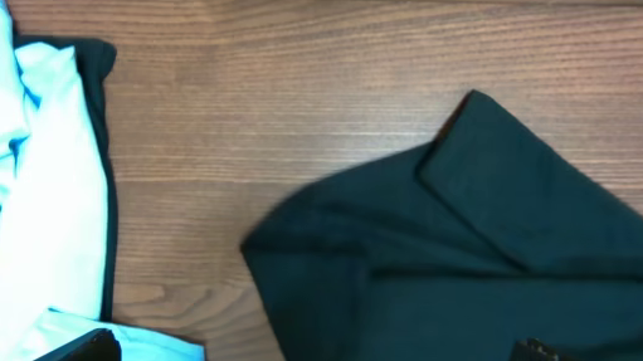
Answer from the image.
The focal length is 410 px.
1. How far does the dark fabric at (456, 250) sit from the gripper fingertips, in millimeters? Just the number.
271
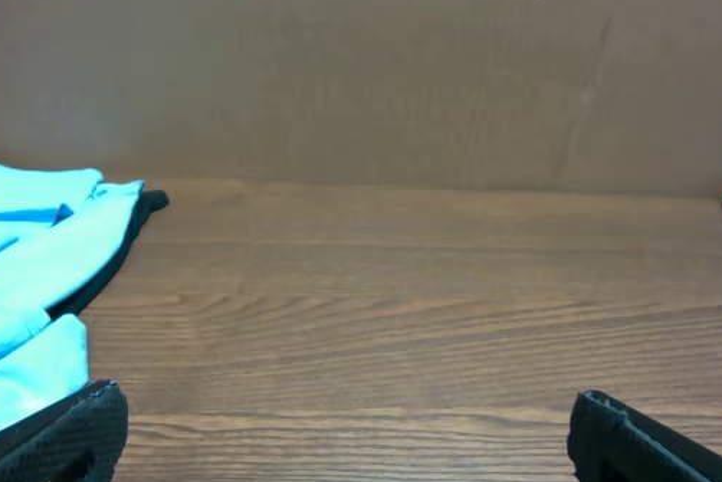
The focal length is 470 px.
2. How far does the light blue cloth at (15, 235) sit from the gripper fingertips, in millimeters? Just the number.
421
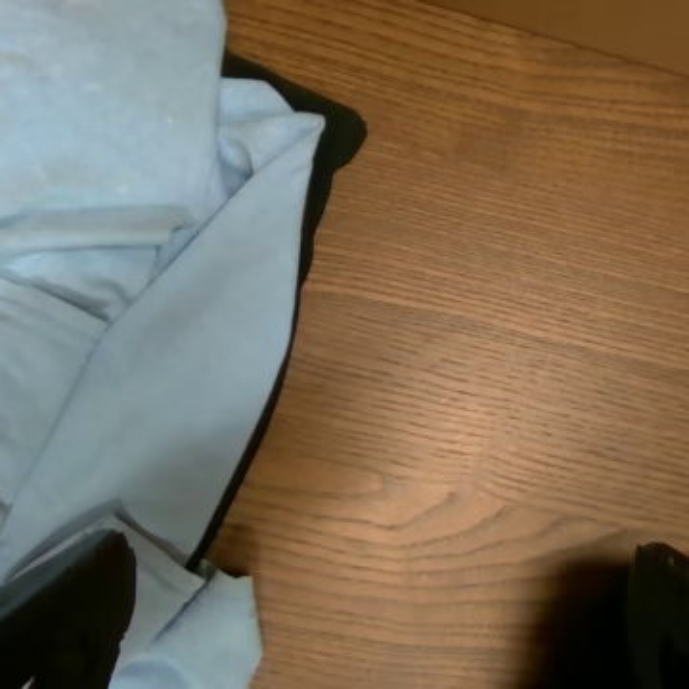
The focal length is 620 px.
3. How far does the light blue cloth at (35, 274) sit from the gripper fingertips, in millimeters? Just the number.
256
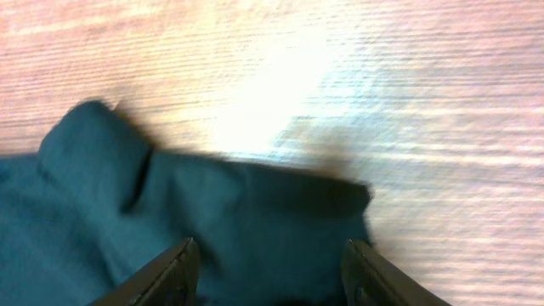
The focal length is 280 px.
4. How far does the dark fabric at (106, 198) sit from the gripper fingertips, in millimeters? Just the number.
99
